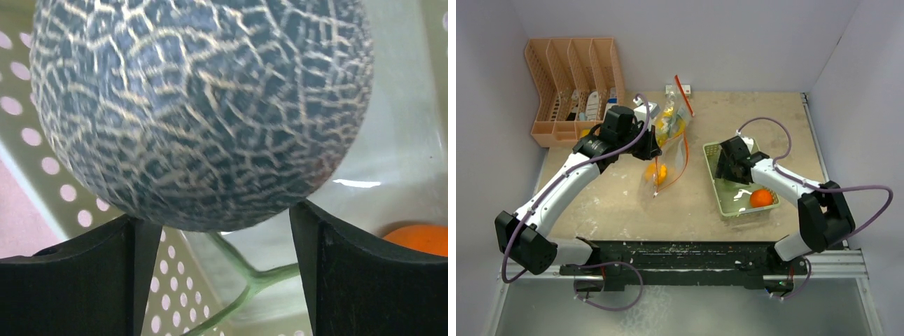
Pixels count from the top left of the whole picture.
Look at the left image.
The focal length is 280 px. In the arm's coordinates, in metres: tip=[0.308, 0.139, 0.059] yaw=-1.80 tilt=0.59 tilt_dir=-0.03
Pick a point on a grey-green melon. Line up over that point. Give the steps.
Grey-green melon: at (199, 105)
Where the gripper would land: (235, 174)
Offset right in the picture ≈ 0.004 m
Offset up in the picture ≈ 0.056 m
Picture right, in the arm's axes = (cos(yaw), sin(yaw)) = (cos(-1.80), sin(-1.80)) = (-0.227, -0.974)
Picture up, in the arm's axes = (-sin(yaw), cos(yaw)) = (0.974, -0.227)
Move = offset right · picture right + offset up · picture up = 0.004 · (-0.227, -0.974) + 0.056 · (0.974, -0.227) = (0.054, -0.017) m
Goal = tip + move = (0.308, 0.139) + (0.054, -0.017) = (0.362, 0.122) m
Length of the move = √(0.054² + (-0.017)²) = 0.057 m
Lined up already (within 0.02 m)? 0.057 ≥ 0.02, so no
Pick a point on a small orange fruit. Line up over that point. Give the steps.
Small orange fruit: at (420, 238)
Where the gripper would land: (235, 174)
Offset right in the picture ≈ 0.111 m
Offset up in the picture ≈ -0.024 m
Picture right, in the arm's axes = (cos(yaw), sin(yaw)) = (cos(-1.80), sin(-1.80)) = (-0.227, -0.974)
Picture up, in the arm's axes = (-sin(yaw), cos(yaw)) = (0.974, -0.227)
Move = offset right · picture right + offset up · picture up = 0.111 · (-0.227, -0.974) + (-0.024) · (0.974, -0.227) = (-0.049, -0.103) m
Goal = tip + move = (0.308, 0.139) + (-0.049, -0.103) = (0.259, 0.036) m
Length of the move = √((-0.049)² + (-0.103)²) = 0.114 m
Lined up already (within 0.02 m)? 0.114 ≥ 0.02, so no
